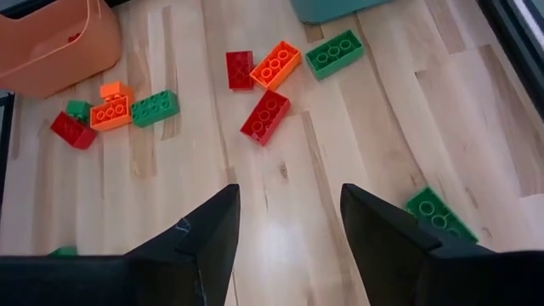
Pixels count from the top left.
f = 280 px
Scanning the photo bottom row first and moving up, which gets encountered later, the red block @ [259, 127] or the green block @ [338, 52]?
the green block
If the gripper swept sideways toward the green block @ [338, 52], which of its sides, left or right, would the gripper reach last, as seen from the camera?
right
